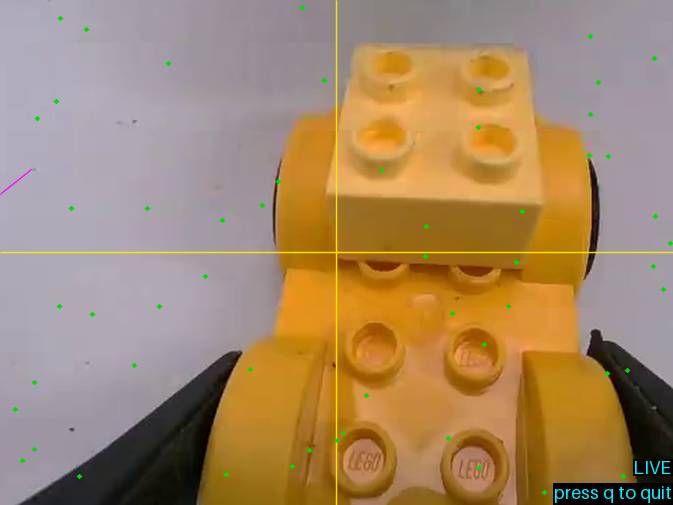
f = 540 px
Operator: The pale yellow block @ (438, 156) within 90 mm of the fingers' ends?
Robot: yes
